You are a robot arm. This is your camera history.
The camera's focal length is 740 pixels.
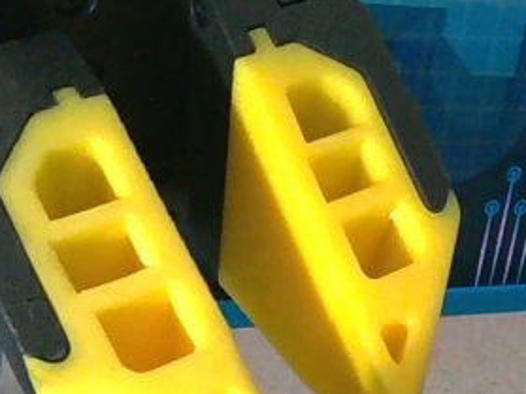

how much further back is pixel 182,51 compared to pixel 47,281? Just about 0.043 m.
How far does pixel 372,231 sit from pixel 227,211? It comes to 0.034 m.
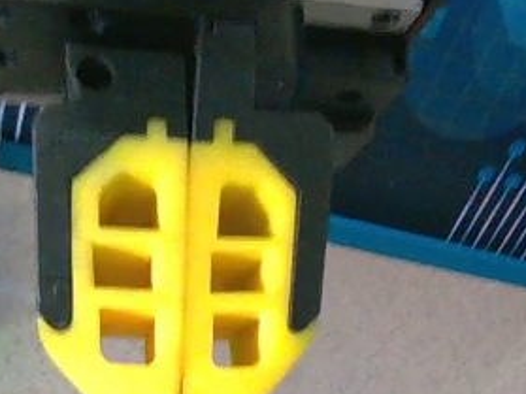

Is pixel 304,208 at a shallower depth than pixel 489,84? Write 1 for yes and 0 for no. 1
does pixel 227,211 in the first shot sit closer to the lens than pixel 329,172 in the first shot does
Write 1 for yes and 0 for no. 0
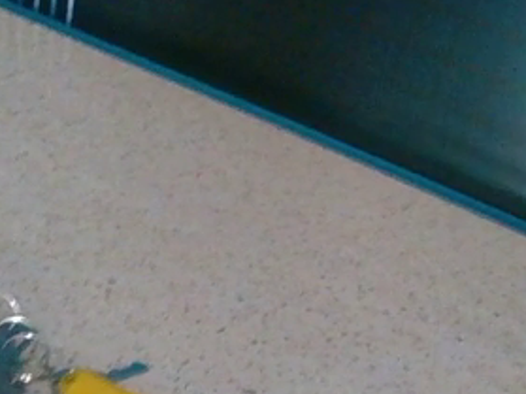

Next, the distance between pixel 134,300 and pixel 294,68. It's about 0.309 m.
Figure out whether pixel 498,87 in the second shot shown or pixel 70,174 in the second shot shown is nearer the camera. Going with pixel 70,174 in the second shot shown.
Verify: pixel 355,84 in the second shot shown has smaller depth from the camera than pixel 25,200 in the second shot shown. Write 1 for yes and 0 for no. 1
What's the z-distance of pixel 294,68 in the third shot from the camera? 0.663 m from the camera.
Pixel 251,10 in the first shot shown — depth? That's 0.122 m.
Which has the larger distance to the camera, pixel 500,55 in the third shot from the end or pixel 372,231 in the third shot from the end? That would be pixel 500,55 in the third shot from the end.
